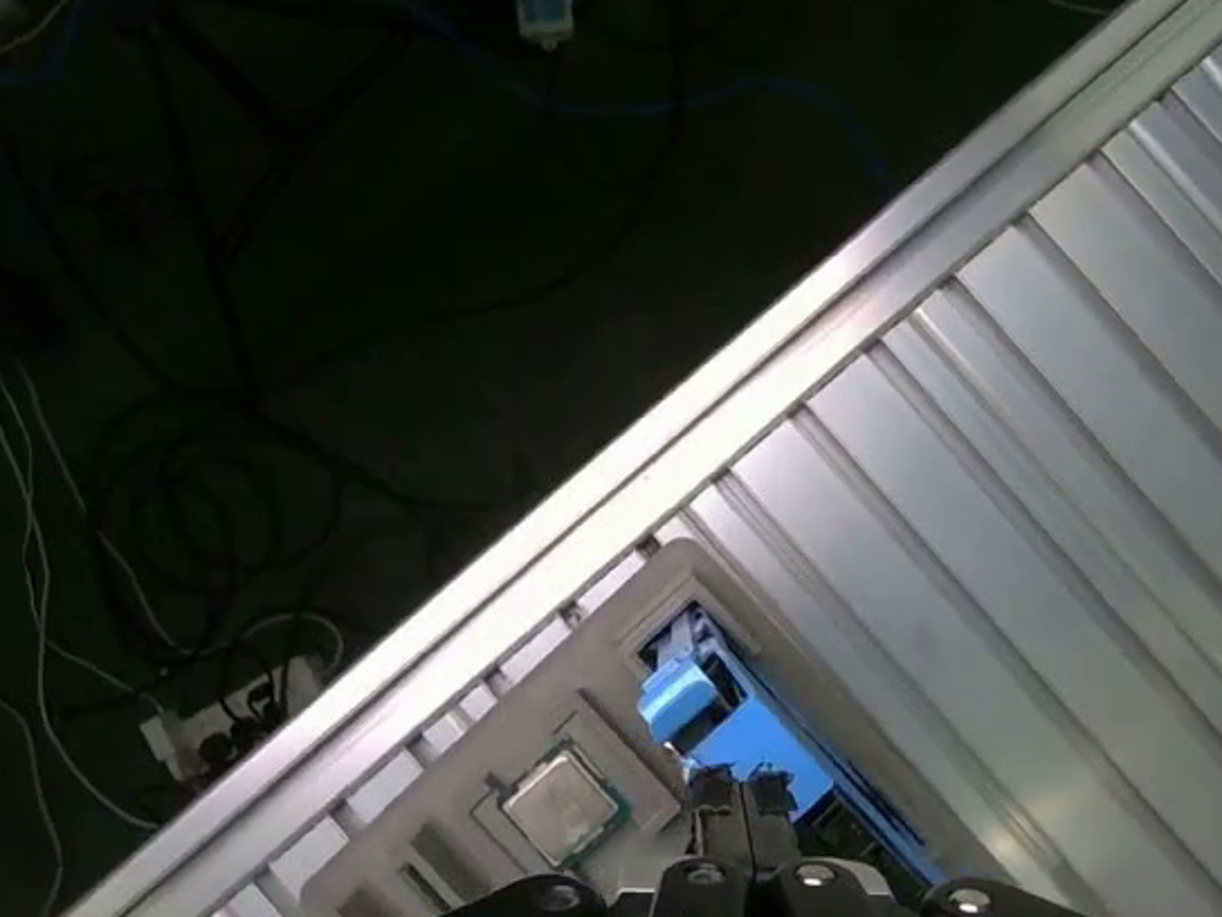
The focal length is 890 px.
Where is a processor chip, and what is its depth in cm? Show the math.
Pixel: (560, 803)
Opposite edges: (531, 773), (592, 842)
Size in pixels = √((592 - 531)² + (842 - 773)²) = 92 px
Physical size ≈ 3.4 cm
Distance = focal length · physical size / size in pixels = 890 · 3.4 / 92 = 32.9 cm
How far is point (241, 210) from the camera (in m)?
1.159
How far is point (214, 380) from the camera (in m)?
1.157
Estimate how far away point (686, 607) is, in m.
0.309
